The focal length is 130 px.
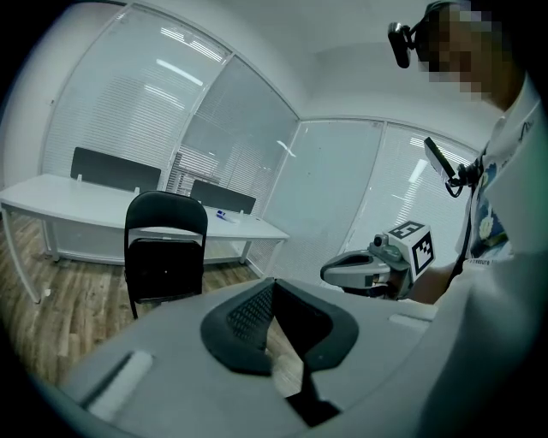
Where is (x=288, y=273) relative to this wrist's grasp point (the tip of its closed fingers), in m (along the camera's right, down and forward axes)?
(0.181, 0.605, 1.350)

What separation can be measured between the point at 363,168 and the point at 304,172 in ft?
2.206

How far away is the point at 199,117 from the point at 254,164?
781 mm

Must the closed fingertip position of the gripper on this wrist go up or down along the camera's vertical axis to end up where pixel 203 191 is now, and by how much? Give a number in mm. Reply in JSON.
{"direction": "up", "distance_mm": 316}

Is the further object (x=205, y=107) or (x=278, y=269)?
(x=278, y=269)

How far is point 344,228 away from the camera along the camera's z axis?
1149mm

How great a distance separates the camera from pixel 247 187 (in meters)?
1.537

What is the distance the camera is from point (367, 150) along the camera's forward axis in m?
1.062

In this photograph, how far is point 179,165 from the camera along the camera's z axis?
94.9 cm

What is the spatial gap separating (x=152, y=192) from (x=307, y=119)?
6.643 feet

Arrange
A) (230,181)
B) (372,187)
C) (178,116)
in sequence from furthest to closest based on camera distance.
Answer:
(230,181) > (372,187) > (178,116)

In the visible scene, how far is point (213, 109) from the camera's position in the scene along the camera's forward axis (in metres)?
0.938

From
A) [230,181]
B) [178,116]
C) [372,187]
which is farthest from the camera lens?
[230,181]

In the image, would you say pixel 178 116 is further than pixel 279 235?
No

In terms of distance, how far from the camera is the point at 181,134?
2.807 ft

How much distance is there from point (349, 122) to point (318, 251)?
60.96 inches

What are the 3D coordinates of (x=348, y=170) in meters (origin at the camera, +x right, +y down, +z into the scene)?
(0.786, -0.493, 1.185)

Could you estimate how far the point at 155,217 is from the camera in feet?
1.700

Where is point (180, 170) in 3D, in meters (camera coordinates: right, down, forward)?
(-0.815, -0.422, 0.970)

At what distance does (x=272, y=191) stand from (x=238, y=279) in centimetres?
126.4

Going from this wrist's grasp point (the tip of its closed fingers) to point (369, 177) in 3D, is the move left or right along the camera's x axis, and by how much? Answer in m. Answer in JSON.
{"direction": "right", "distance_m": 0.929}

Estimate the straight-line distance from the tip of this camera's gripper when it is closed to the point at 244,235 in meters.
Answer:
0.922

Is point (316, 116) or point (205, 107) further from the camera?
point (316, 116)

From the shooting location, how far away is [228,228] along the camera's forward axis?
97.1 centimetres

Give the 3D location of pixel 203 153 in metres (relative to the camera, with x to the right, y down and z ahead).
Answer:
(-0.642, -0.605, 1.053)

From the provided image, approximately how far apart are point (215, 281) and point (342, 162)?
191.0cm

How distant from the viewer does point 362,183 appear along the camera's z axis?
108.4 cm
